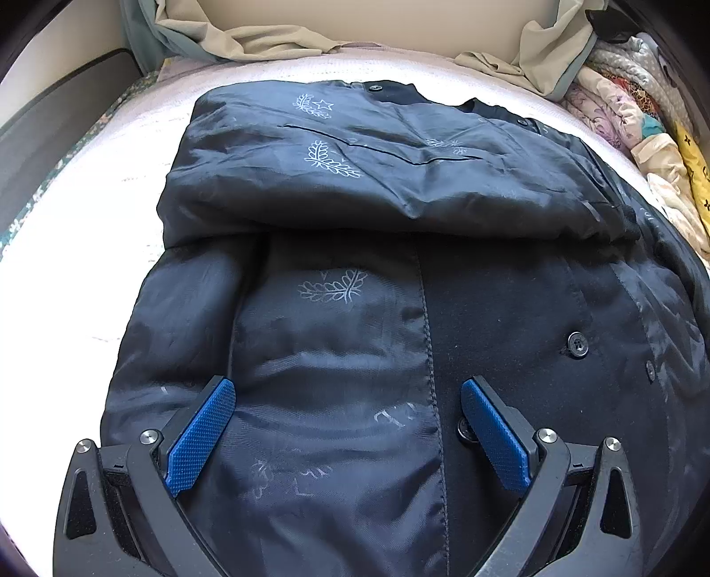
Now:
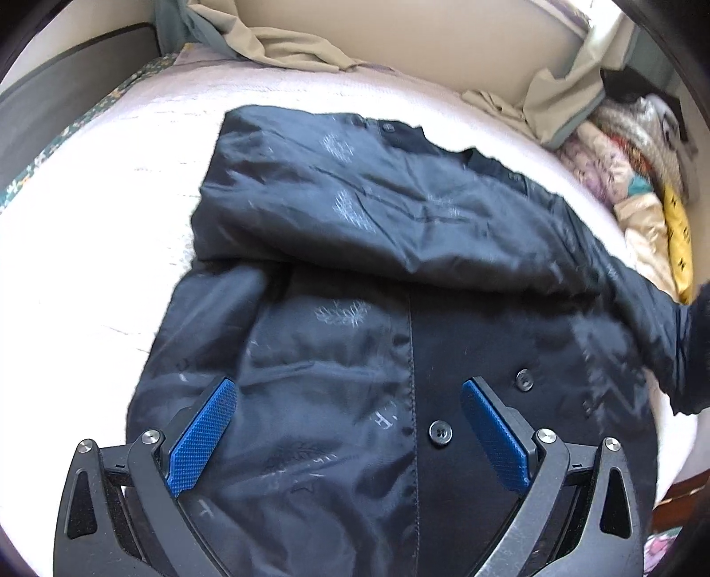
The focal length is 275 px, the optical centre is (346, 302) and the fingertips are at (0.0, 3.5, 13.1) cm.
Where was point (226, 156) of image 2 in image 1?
[190, 137]
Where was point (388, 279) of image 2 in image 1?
[386, 235]
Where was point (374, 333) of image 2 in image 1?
[375, 309]
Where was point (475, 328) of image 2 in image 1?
[506, 287]
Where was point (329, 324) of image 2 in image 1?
[317, 302]
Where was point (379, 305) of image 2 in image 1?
[379, 271]
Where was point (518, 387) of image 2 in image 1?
[571, 353]
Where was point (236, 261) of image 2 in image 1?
[205, 242]
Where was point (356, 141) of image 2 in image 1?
[336, 98]
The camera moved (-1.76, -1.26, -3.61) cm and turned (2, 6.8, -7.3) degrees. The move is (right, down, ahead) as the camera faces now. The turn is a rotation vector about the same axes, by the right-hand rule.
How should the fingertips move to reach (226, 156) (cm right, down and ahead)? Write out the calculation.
Same point in image 1: (190, 137)
Lens distortion: too large to triangulate
Estimated depth: about 16.4 cm
Right of the camera: about -8.7 cm
Down from the camera: about -10.5 cm
From the fingertips = (right, down, depth) - fingertips = (-8.7, -10.5, 16.4) - (0.0, 3.5, 13.1) = (-8.7, -14.0, 3.3) cm
Would the fingertips close on that exact spot? no
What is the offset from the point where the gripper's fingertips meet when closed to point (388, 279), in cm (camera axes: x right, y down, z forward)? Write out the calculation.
Same point in image 1: (386, 235)
Lens distortion: small
Without the rotation = (386, 235) rotated by (-2, -6.8, 7.3) degrees = (360, 249)
Shift in y = 249 - 279 = -30 px
Pixels from centre = 249 - 302 = -53 px
Depth = (focal length * move down - pixels from centre * move ahead) / shift = (275 * (-1.26) - (-53) * (-3.61)) / (-30) = (-346.5 - 191.33) / (-30) = -537.83 / (-30) = 17.9 cm
Right of the camera = (x - centre x) * depth / focal length = (388 - 346) * 17.9 / 275 = 2.7 cm
Down from the camera = (y - centre y) * depth / focal length = (279 - 302) * 17.9 / 275 = -1.5 cm
From the fingertips = (right, down, depth) - fingertips = (2.7, -1.5, 17.9) - (0.0, 3.5, 13.1) = (2.7, -5.0, 4.8) cm
Would the fingertips close on that exact spot? no
